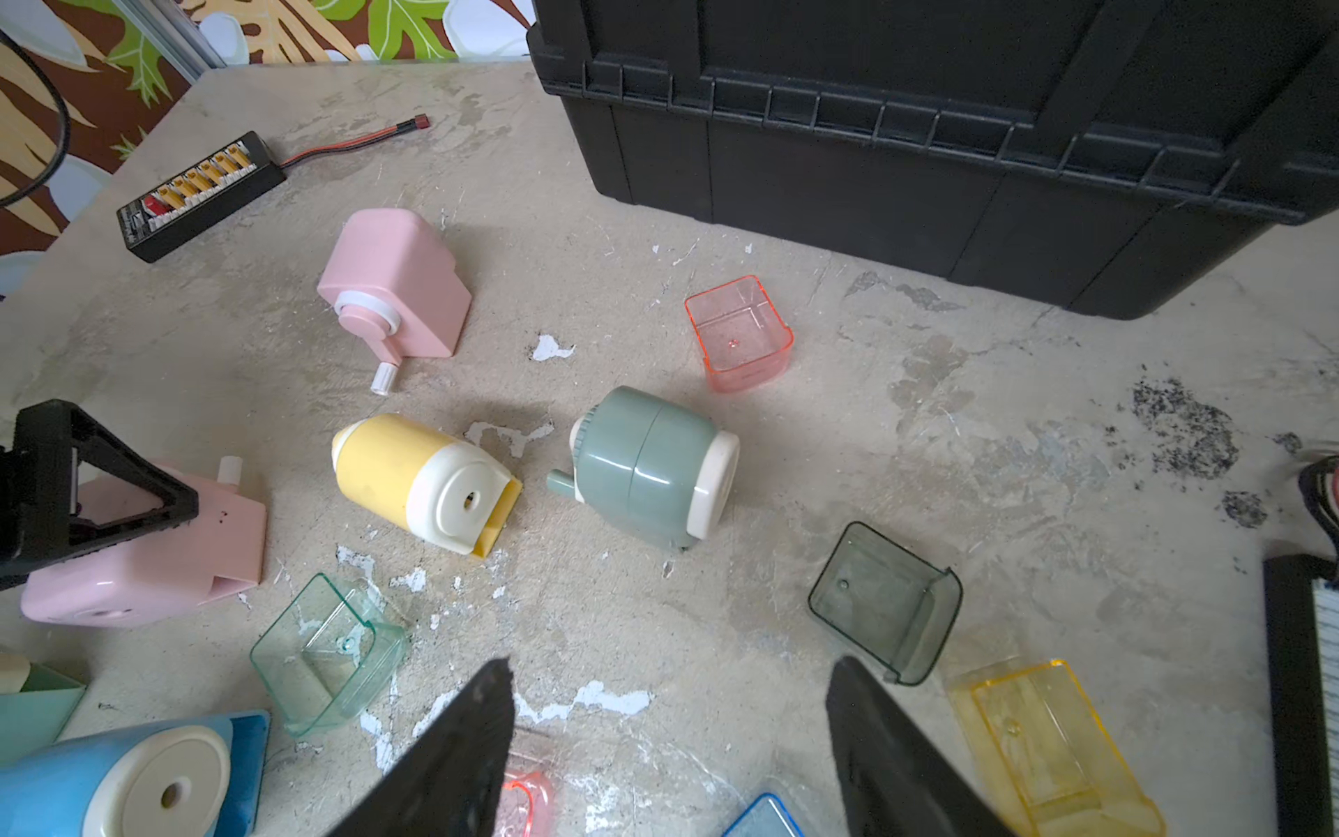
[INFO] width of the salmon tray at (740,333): 0.059 m
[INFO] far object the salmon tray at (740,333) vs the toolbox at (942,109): the salmon tray
